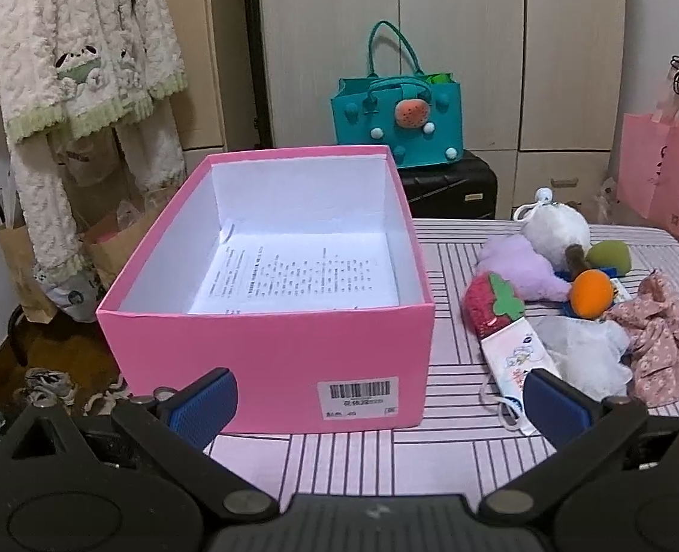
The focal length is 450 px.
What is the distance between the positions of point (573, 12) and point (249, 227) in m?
1.122

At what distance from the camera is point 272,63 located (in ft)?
3.506

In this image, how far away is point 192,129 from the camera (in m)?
1.270

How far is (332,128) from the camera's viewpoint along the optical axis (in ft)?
3.852

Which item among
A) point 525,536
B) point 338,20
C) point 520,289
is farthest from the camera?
point 338,20

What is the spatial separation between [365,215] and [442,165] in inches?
24.47

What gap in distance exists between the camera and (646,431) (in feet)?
0.241

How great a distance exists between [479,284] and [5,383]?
1542 mm

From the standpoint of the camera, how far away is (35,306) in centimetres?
123.2

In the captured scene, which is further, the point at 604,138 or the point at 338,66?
the point at 604,138

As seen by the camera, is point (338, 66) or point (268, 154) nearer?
point (268, 154)

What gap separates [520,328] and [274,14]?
102.3 centimetres

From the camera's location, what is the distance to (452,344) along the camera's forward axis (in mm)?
370

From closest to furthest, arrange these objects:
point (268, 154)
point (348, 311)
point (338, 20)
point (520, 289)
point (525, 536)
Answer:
1. point (525, 536)
2. point (348, 311)
3. point (520, 289)
4. point (268, 154)
5. point (338, 20)

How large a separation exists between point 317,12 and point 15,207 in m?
1.079

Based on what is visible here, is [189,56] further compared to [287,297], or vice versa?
[189,56]

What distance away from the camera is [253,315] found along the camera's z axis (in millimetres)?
240

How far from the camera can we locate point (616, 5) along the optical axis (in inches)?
37.57

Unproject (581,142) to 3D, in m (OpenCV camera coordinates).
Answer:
(0.745, -0.417, 1.205)

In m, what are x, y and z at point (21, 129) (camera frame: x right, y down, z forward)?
(-0.625, -0.277, 0.673)

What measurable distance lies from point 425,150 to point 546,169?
49.5 centimetres

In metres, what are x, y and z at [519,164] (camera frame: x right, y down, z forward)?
(0.541, -0.339, 1.247)

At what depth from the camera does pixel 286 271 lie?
0.472 meters
